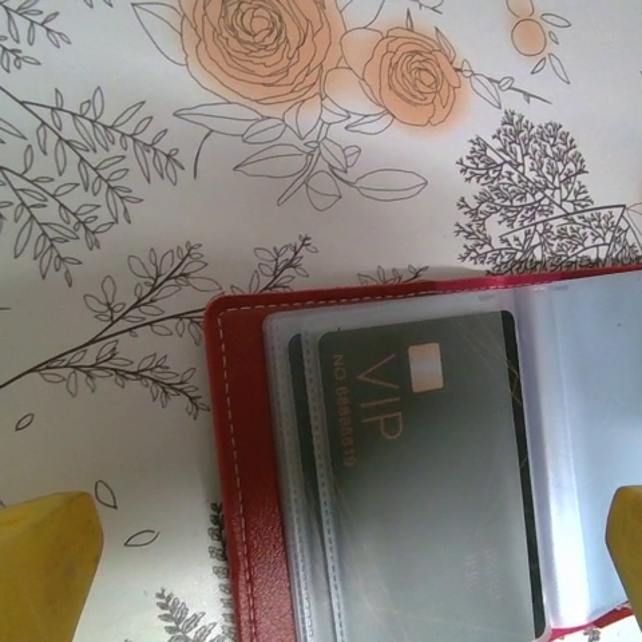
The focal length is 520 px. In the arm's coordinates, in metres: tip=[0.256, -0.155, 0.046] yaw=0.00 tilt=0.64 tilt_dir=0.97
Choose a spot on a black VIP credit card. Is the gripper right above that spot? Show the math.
Black VIP credit card: at (430, 468)
Where the gripper would land: (316, 484)
Offset right in the image: about 0.029 m
Offset up in the image: about 0.001 m
Image right, in the arm's axes = (cos(yaw), sin(yaw)) = (cos(0.00), sin(0.00)) = (1.000, 0.000)
Image up, in the arm's axes = (-sin(yaw), cos(yaw)) = (0.000, 1.000)
Move = offset right * image right + offset up * image up = 0.029 * (1.000, 0.000) + 0.001 * (0.000, 1.000) = (0.029, 0.001) m
Target = tip + move = (0.256, -0.155) + (0.029, 0.001) = (0.285, -0.154) m
Length of the move = sqrt(0.029^2 + 0.001^2) = 0.029 m
Lined up (within 0.02 m)? 0.029 >= 0.02, so no
